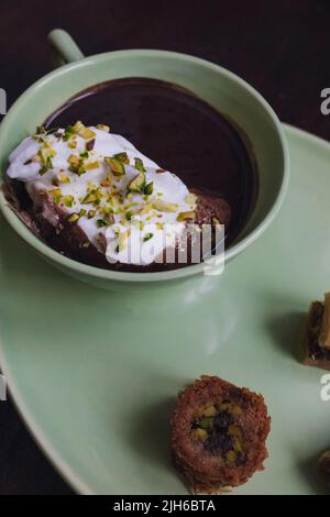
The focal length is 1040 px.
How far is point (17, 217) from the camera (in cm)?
35.8
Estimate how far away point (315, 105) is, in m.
0.473
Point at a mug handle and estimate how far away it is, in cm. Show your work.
Position in the image: (64, 47)
Edge pixels: (53, 30), (74, 61)
Span in pixels = sqrt((74 - 53)**2 + (61 - 30)**2) = 37 px
Actual span ~ 1.5 cm
Distance = focal length * actual span / span in pixels = 1040 * 1.5 / 37 = 42.2 cm
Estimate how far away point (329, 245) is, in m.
0.407
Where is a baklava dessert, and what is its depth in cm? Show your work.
Position in the image: (219, 435)
Edge pixels: (215, 493), (222, 380)
Span in pixels = sqrt((222 - 215)**2 + (493 - 380)**2) = 113 px
Actual span ~ 3.9 cm
Distance = focal length * actual span / span in pixels = 1040 * 3.9 / 113 = 35.9 cm
